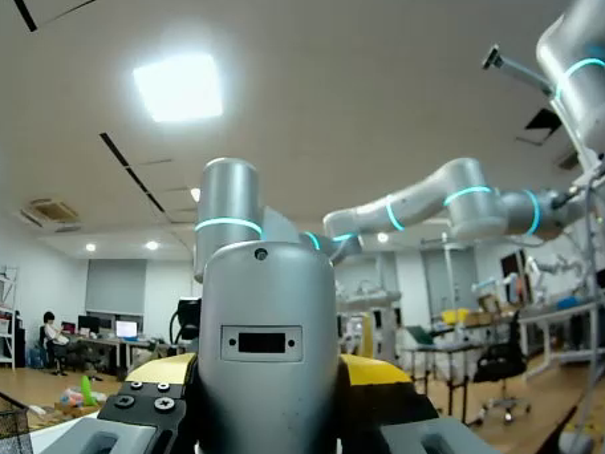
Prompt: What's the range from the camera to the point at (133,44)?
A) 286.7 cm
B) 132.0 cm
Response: B)

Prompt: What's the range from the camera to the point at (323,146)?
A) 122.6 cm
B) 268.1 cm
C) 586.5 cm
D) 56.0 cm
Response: B)

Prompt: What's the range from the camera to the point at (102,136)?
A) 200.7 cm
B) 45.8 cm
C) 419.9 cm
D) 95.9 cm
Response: A)

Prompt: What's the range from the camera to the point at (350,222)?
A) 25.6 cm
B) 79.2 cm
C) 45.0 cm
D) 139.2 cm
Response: B)

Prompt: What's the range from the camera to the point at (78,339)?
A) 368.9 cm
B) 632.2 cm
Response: A)

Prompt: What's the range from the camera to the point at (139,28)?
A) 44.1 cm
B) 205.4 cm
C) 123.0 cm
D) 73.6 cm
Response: C)

